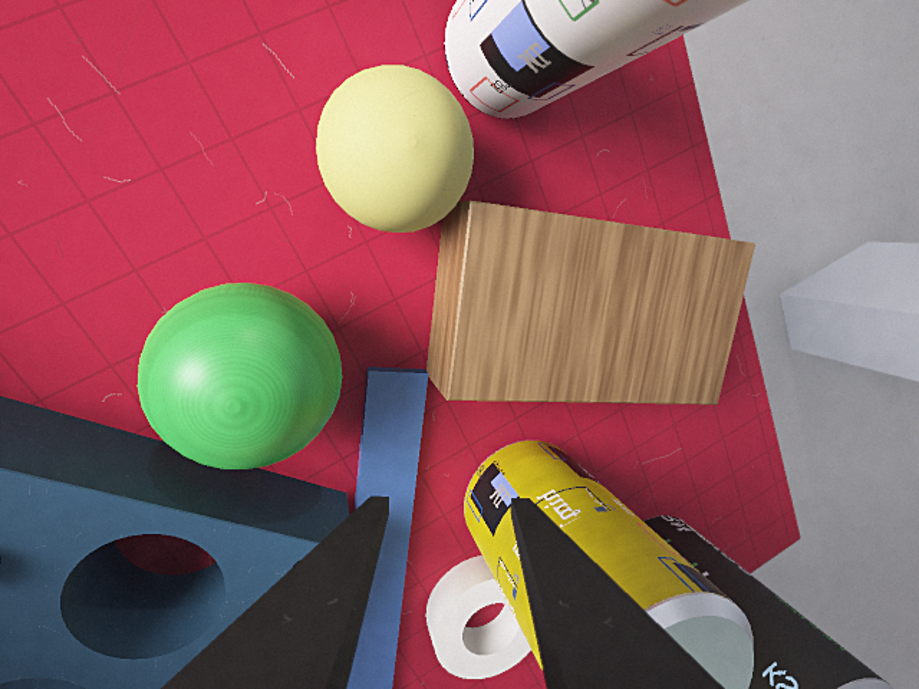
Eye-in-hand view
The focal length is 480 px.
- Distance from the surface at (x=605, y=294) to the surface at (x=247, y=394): 14.3 centimetres
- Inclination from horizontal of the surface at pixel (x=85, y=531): 0 deg
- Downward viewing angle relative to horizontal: 69 deg
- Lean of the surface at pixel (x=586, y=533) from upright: 0 deg
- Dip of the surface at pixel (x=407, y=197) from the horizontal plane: 37 deg
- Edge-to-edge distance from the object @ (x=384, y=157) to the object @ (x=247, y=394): 3.6 centimetres
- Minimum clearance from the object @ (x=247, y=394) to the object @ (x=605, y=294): 4.2 centimetres
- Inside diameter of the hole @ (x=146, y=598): 5.1 centimetres
